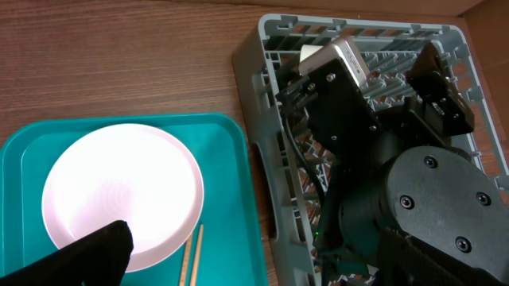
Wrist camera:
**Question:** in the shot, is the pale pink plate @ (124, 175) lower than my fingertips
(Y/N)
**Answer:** N

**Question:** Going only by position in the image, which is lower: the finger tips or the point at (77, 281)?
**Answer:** the point at (77, 281)

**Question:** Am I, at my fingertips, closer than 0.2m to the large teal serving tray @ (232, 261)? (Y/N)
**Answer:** N

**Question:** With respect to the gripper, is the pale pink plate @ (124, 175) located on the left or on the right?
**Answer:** left

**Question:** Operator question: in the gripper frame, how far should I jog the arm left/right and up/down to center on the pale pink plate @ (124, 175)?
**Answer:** left by 0.175m and down by 0.118m

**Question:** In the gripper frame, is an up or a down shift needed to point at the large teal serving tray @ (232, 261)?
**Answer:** down

